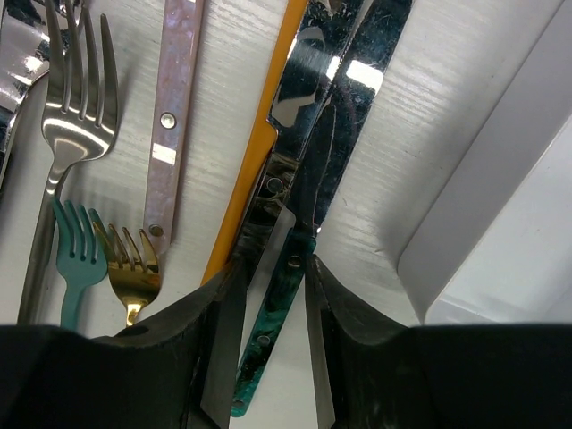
Operator: how far is the gold fork at 134,277 away from the gripper tips
Robot: My estimate: 2.6 in.
Operator: Is the gripper lined up with the orange-handled at 263,136 to within 0.82 in?
Robot: nope
Operator: Would the gripper have to move left or right to meet the pink handle at 183,13?
Robot: Confirmed: left.
Operator: How far in the gripper's pointing direction does the pink handle at 183,13 lie beyond the fingertips?
Robot: Close to 1.8 in.
